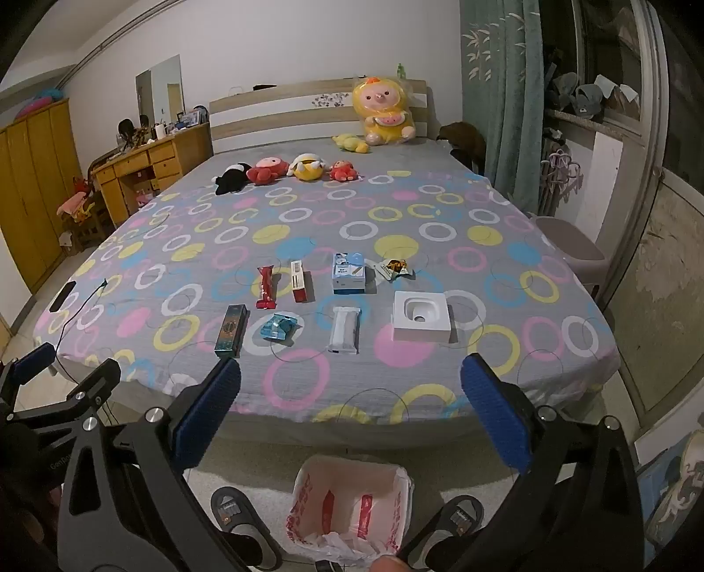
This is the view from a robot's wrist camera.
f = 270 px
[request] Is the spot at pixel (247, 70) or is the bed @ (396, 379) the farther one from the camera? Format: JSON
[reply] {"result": "spot at pixel (247, 70)"}
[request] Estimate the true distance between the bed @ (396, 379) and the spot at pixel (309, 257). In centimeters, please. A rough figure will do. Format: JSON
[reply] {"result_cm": 37}
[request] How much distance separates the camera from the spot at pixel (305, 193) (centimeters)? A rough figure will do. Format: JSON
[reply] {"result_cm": 100}
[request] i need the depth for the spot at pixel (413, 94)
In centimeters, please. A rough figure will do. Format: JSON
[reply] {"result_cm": 164}
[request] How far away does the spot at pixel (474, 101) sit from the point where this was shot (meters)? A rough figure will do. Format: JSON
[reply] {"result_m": 1.46}
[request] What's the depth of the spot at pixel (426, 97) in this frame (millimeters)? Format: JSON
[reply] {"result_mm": 1676}
